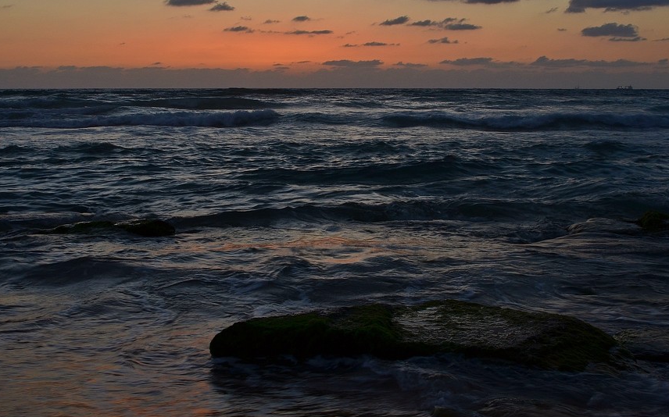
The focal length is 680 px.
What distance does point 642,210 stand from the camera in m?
10.2

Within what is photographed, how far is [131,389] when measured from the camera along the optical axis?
12.3ft

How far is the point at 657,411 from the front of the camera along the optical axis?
359 centimetres

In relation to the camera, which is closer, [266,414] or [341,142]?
[266,414]

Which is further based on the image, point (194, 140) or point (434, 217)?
point (194, 140)

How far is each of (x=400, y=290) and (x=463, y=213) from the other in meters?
4.17

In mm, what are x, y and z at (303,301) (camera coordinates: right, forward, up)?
(-260, 5688, -774)

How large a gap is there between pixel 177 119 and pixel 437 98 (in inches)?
1022

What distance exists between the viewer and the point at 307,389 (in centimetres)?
387

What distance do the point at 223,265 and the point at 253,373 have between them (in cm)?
278

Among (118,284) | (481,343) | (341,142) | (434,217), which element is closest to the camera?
(481,343)

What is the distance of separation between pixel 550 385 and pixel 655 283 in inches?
114

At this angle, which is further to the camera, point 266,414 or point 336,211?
point 336,211

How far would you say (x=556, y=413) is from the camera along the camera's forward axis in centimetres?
352

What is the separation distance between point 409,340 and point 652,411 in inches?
54.7

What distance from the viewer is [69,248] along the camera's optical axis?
23.5 feet

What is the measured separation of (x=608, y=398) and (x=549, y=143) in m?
17.1

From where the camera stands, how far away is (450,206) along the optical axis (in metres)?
10.2

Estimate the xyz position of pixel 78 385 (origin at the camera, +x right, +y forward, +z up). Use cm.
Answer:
(-143, 376, -99)

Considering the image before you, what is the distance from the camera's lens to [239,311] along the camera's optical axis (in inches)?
212

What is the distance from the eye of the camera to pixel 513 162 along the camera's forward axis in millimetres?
15391

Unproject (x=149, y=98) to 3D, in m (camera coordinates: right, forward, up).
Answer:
(-11.14, 40.38, 6.62)

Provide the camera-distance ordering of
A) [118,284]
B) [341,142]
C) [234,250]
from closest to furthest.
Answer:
1. [118,284]
2. [234,250]
3. [341,142]
